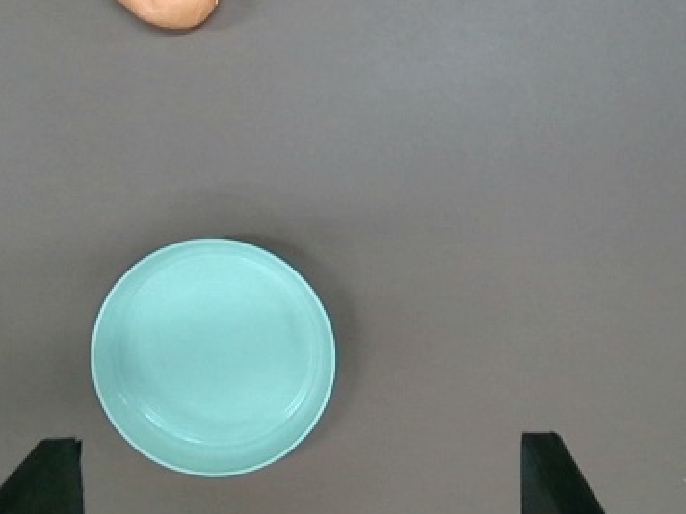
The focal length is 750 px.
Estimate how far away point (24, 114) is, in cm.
61.3
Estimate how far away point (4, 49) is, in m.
0.609
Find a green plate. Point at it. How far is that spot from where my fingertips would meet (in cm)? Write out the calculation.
Where the fingertips would meet: at (309, 427), depth ~ 15.5 cm
Green plate: at (212, 349), depth ~ 62.1 cm
Forward = object depth - fingertip depth = 62.1 - 15.5 = 46.6 cm
Right of the fingertips ~ -11.0 cm
Down from the fingertips ~ 9.5 cm
Total distance = sqrt(forward**2 + right**2 + down**2) = sqrt(46.6**2 + (-11.0)**2 + 9.5**2) = 48.8 cm
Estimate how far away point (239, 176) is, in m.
0.618
